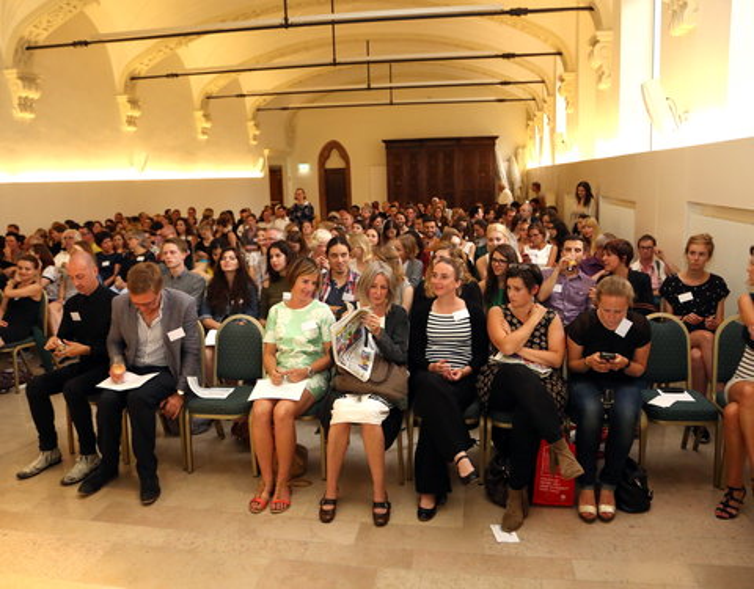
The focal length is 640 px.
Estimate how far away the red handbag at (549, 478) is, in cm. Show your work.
Endpoints: (543, 441), (543, 506)
Real size ≈ 37.4 cm
Apparent size = 506 − 441 = 65 px
Depth = focal length × real size ÷ apparent size = 640 × 37.4 ÷ 65 = 368.2 cm
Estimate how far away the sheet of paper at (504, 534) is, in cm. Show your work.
Endpoints: (490, 527), (520, 541)
Real size ≈ 17.6 cm
Apparent size = √((520 − 490)² + (541 − 527)²) = 33 px
Depth = focal length × real size ÷ apparent size = 640 × 17.6 ÷ 33 = 341.3 cm
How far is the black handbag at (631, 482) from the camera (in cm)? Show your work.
Endpoints: (631, 458), (631, 514)
Real size ≈ 31.6 cm
Apparent size = 514 − 458 = 56 px
Depth = focal length × real size ÷ apparent size = 640 × 31.6 ÷ 56 = 361.1 cm
